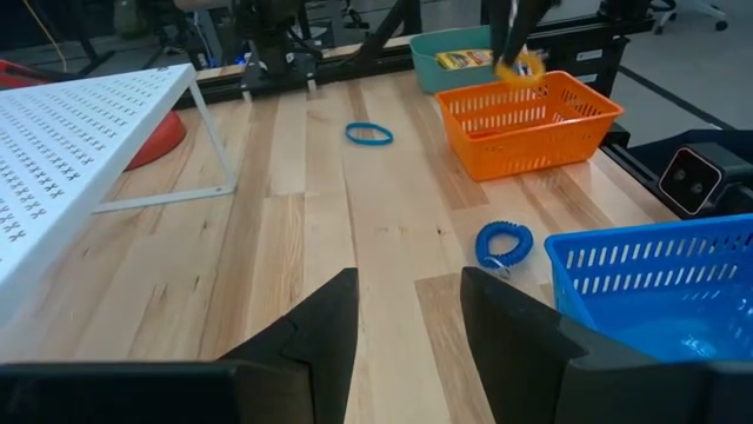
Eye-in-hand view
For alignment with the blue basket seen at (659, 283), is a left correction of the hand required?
No.
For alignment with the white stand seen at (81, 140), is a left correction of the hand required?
Yes.
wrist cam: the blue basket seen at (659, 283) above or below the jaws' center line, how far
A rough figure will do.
7 cm down.
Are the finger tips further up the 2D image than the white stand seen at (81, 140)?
No.
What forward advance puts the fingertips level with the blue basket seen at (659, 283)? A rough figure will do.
13 cm.
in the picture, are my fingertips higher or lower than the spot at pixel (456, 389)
Higher.
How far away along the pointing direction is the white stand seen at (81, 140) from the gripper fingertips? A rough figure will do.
15 cm.
